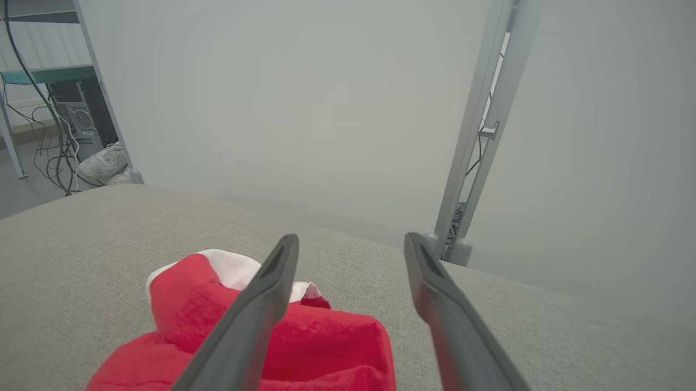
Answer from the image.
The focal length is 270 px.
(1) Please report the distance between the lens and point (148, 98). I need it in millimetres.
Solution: 701
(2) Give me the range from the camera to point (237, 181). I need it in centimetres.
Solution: 73.9
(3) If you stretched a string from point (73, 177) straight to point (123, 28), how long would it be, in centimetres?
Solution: 96.2
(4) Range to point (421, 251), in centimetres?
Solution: 9.2
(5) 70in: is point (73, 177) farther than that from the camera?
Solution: No
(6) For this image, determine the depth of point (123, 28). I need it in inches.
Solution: 24.5
